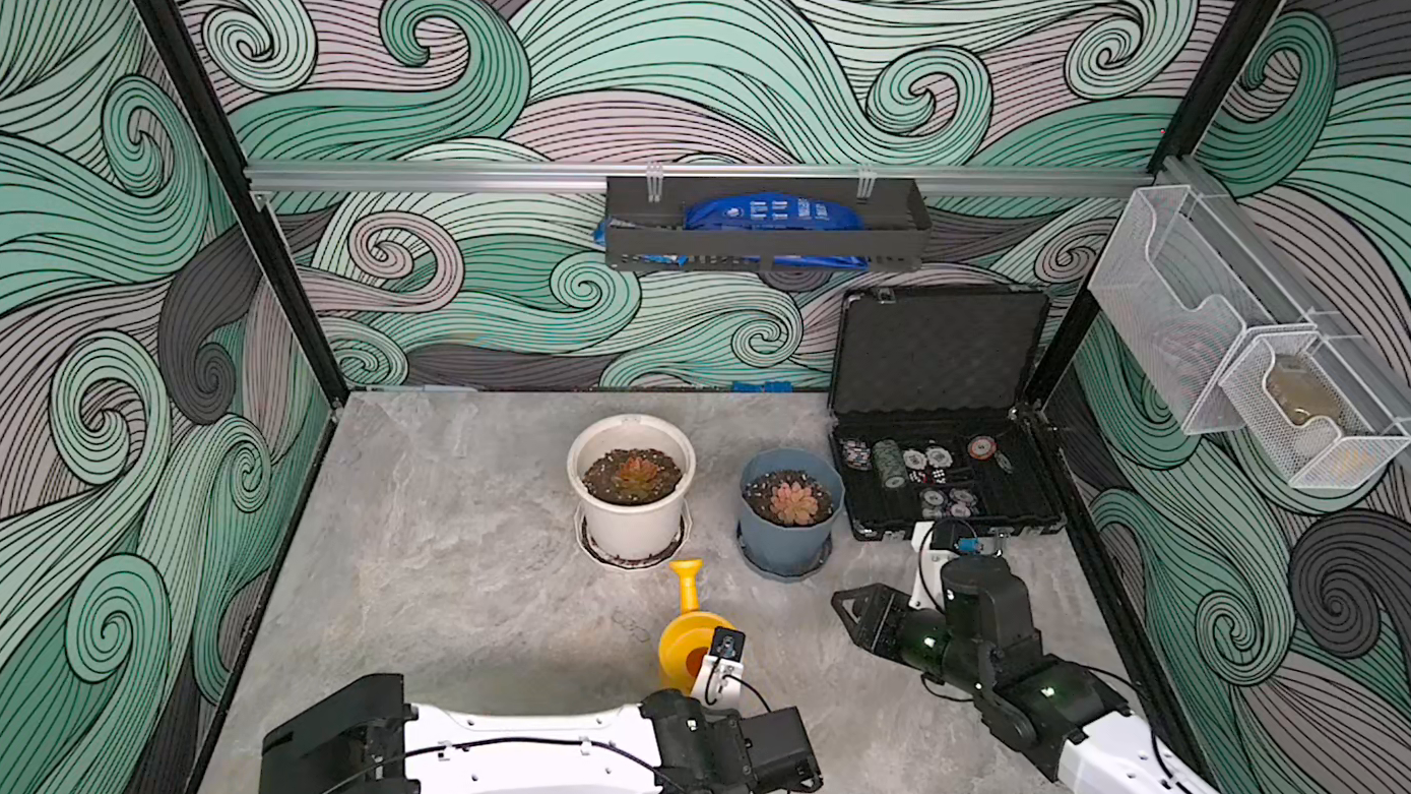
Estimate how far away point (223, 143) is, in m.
0.918
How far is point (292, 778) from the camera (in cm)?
45.0
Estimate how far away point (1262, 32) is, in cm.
82.1
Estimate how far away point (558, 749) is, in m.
0.482
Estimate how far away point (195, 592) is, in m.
0.900
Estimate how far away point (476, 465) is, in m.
1.139
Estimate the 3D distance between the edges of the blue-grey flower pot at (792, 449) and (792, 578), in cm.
17.5
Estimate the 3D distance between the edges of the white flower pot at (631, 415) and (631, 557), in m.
0.195
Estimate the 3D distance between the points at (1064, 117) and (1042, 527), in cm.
53.6
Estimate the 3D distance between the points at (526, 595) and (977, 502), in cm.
65.8
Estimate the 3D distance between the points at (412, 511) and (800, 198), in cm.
69.5
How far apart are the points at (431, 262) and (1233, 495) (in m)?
1.089
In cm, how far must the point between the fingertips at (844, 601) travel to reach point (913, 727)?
20.0
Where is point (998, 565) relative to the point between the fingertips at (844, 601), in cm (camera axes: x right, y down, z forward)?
8.7, -6.7, -18.0
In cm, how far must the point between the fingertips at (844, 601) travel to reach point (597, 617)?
32.8
